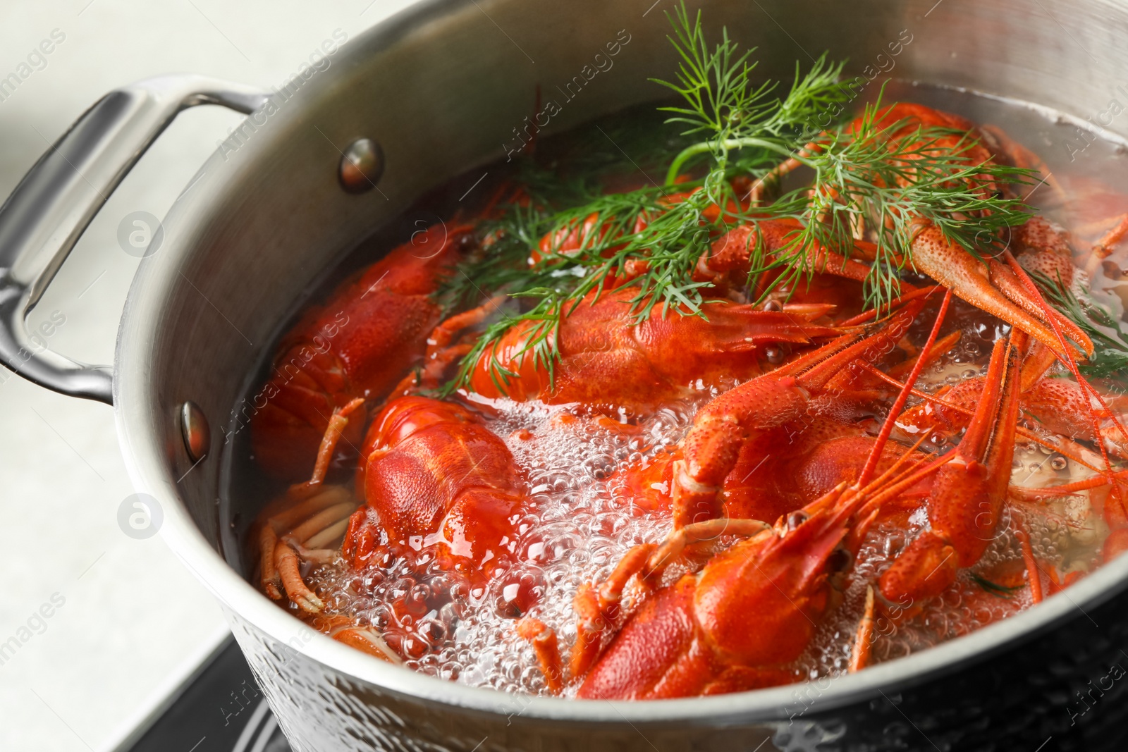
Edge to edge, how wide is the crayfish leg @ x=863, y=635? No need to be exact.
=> 3mm
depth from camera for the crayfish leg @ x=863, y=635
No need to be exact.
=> 284mm
